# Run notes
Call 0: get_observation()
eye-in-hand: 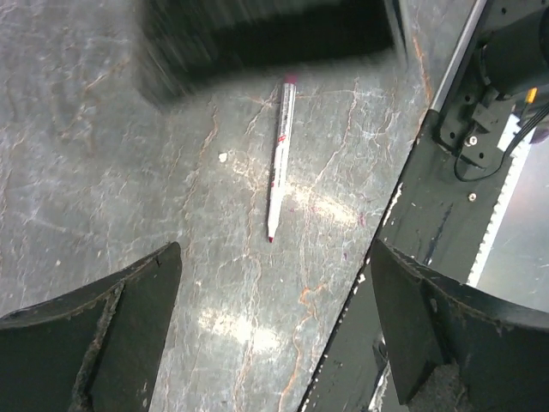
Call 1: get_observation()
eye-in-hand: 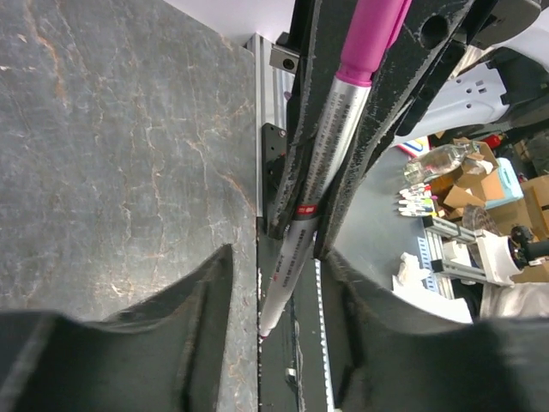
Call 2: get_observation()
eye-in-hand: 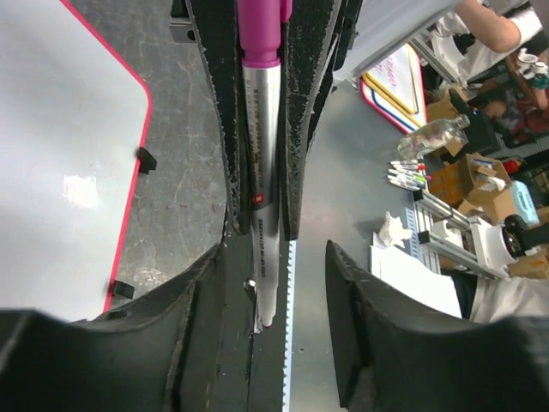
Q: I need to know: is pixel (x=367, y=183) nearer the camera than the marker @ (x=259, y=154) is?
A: no
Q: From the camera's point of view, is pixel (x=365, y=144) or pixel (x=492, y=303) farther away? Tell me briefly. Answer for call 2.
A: Looks like pixel (x=492, y=303).
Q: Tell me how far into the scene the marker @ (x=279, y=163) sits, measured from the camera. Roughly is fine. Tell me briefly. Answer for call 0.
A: Estimated at 27 centimetres.
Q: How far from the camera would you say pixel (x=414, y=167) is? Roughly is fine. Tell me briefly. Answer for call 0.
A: That's 31 centimetres.
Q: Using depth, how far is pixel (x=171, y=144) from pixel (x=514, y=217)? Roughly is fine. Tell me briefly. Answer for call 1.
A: Around 327 centimetres, point to point.
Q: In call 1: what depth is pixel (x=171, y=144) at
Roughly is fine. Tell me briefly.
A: Roughly 45 centimetres from the viewpoint.
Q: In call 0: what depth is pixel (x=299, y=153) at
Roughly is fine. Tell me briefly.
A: Pixel (x=299, y=153) sits about 28 centimetres away.
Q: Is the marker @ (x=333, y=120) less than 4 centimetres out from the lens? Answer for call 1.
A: no
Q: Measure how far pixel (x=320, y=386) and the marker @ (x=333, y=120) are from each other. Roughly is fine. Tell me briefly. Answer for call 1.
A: Approximately 47 centimetres.
